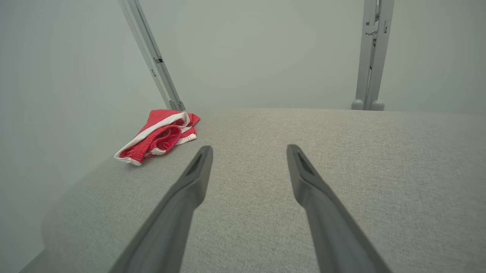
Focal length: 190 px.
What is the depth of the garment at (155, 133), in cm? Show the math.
True size ≈ 21.0 cm
Endpoints: (116, 153), (194, 114)
Size in the image = √((194 - 116)² + (153 - 114)²) = 87 px
Depth = focal length · true size / size in the image = 190 · 21.0 / 87 = 45.9 cm
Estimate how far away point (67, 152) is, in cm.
68.7
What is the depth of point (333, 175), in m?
0.267
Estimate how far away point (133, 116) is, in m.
0.904
